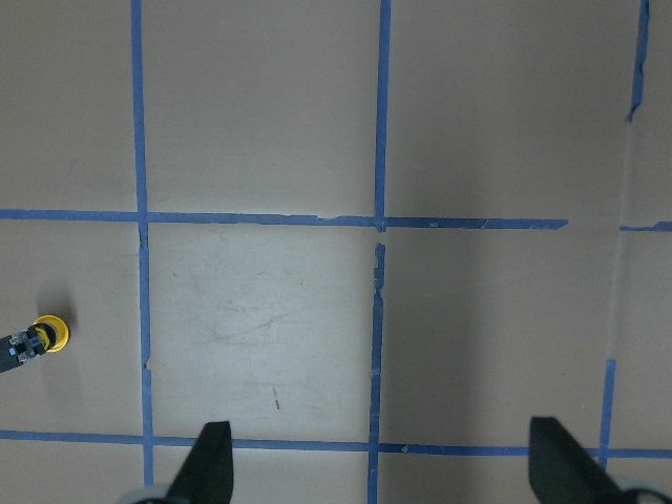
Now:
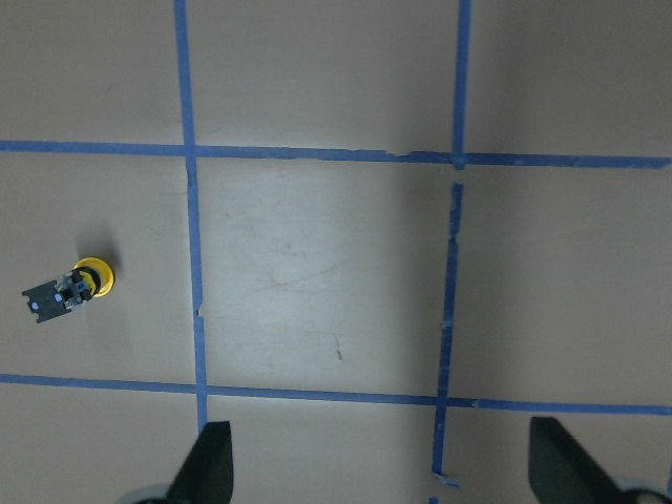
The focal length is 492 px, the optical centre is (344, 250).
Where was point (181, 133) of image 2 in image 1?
[135, 202]
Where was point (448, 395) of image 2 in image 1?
[379, 441]
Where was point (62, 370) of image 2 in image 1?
[14, 423]
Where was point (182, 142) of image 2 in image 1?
[136, 209]
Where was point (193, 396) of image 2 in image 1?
[140, 447]
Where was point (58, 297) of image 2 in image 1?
[12, 351]
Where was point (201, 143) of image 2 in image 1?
[152, 210]
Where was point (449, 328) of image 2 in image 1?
[378, 377]
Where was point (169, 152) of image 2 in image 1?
[124, 218]
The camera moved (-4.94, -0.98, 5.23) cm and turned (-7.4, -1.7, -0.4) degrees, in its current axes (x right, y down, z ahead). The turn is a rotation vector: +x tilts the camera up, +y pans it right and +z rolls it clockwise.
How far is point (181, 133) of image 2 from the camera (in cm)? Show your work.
Same point in image 1: (135, 202)
Lens distortion: small
Corrected for the turn = (135, 202) rotated by (7.4, 1.7, 0.4) degrees = (148, 136)
Parallax in x = 148 - 181 = -33 px
Pixels from centre = 148 - 344 = -196 px
Depth = (focal length * move right - pixels from centre * move ahead) / parallax = (492 * (-4.94) - (-196) * 5.23) / (-33) = (-2430.48 - (-1025.08)) / (-33) = -1405.4 / (-33) = 42.6 cm
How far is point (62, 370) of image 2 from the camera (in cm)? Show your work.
Same point in image 1: (14, 423)
Lens distortion: small
Corrected for the turn = (14, 423) rotated by (7.4, 1.7, 0.4) degrees = (45, 350)
Parallax in y = 350 - 370 = -20 px
Pixels from centre = 350 - 250 = 100 px
Depth = (focal length * move down - pixels from centre * move ahead) / parallax = (492 * (-0.98) - 100 * 5.23) / (-20) = (-482.16 - 523) / (-20) = -1005.16 / (-20) = 50.3 cm
